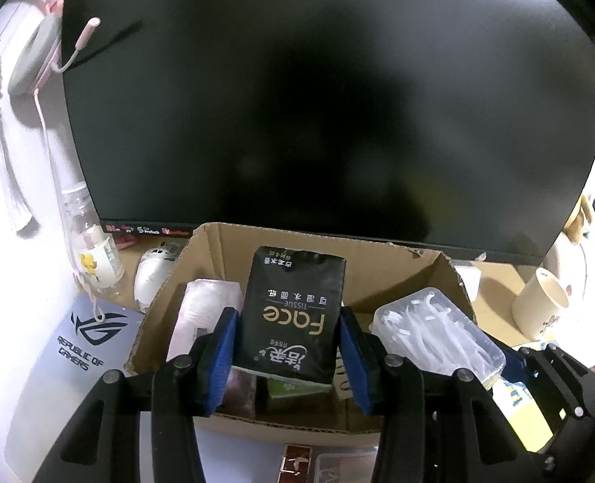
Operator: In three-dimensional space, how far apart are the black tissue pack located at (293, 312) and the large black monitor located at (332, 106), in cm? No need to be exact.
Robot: My estimate is 13 centimeters.
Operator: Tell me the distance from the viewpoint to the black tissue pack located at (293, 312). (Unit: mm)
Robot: About 110 millimeters from the camera.
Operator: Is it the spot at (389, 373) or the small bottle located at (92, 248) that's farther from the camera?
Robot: The small bottle located at (92, 248) is further.
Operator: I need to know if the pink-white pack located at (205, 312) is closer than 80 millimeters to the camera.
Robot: no
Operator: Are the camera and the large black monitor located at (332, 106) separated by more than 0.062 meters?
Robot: yes
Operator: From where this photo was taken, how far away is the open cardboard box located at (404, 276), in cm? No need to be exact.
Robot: 23 centimeters or so.
